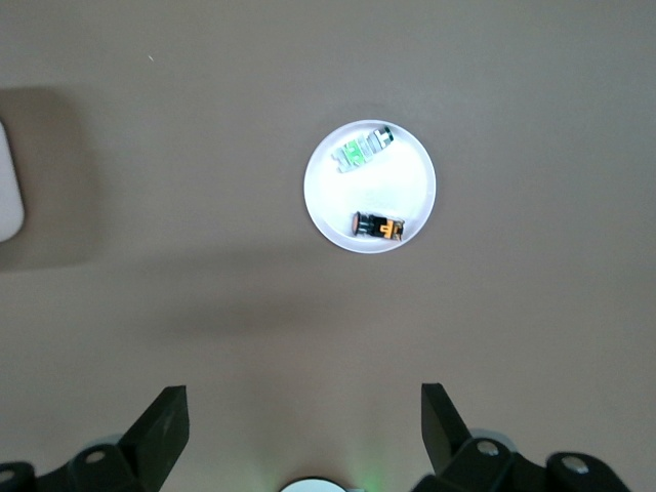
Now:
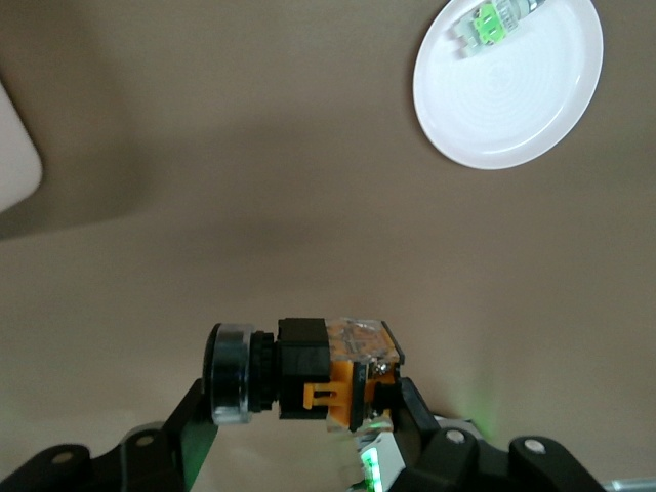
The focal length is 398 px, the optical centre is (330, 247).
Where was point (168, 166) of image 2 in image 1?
[122, 229]
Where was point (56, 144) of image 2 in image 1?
[41, 204]
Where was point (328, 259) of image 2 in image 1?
[238, 316]
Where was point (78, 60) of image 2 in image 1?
[71, 149]
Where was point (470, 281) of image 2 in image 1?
[356, 346]
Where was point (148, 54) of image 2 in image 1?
[121, 150]
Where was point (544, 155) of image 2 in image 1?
[406, 247]
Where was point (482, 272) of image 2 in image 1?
[364, 339]
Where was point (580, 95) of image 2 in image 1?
[425, 205]
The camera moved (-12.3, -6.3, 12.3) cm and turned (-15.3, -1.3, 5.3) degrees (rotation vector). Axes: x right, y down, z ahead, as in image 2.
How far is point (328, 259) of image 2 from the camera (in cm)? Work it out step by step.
Same point in image 1: (238, 316)
Lens distortion: small
Without the rotation = (238, 316) rotated by (15.3, 1.3, -5.3) degrees = (250, 217)
Shift in x = 250 − 328 = -78 px
Pixels from centre = 250 − 330 = -80 px
Depth = (focal length × move right − pixels from centre × move ahead) ÷ shift = (398 × (-12.3) − (-80) × 12.3) ÷ (-78) = (-4895.4 − (-984)) ÷ (-78) = -3911.4 ÷ (-78) = 50.1 cm
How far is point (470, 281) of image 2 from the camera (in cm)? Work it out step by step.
Same point in image 1: (356, 346)
Lens distortion: small
Without the rotation = (356, 346) rotated by (15.3, 1.3, -5.3) degrees = (368, 235)
Shift in x = 368 − 470 = -102 px
Pixels from centre = 368 − 330 = 38 px
Depth = (focal length × move right − pixels from centre × move ahead) ÷ shift = (398 × (-12.3) − 38 × 12.3) ÷ (-102) = (-4895.4 − 467.4) ÷ (-102) = -5362.8 ÷ (-102) = 52.6 cm
